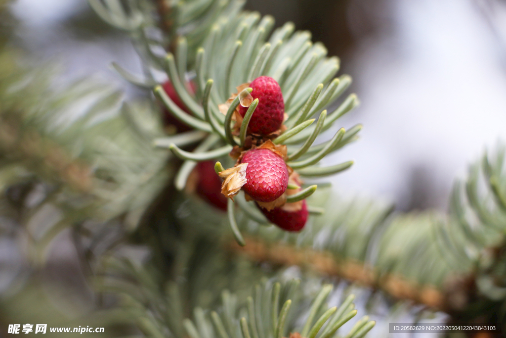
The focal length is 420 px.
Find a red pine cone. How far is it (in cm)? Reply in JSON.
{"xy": [266, 106], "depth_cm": 10.2}
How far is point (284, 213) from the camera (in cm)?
10.4
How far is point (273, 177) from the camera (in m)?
0.092
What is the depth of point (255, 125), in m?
0.105
